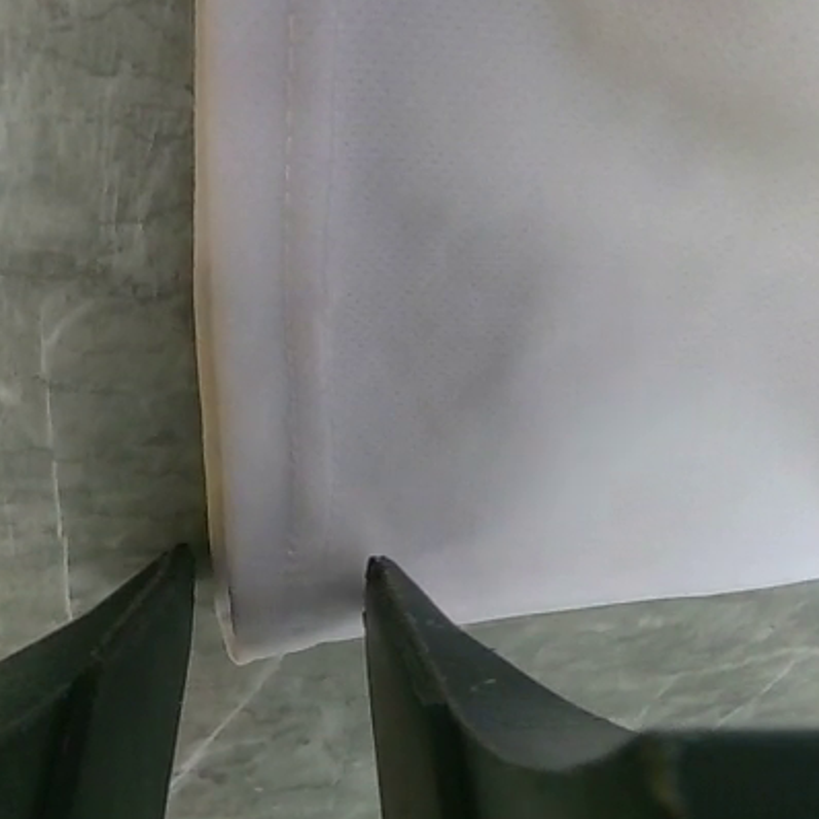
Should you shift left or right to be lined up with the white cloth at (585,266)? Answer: Right, no doubt.
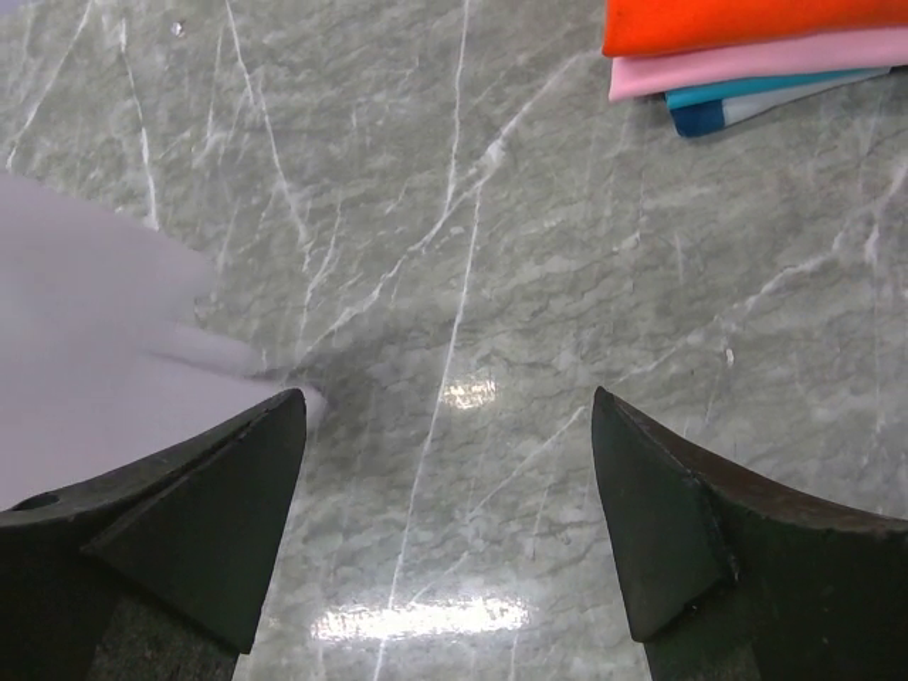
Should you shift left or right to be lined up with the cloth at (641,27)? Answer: Right, no doubt.
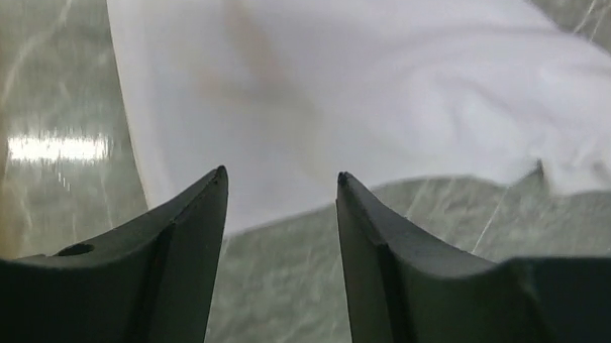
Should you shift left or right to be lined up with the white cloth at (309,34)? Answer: Right, no doubt.
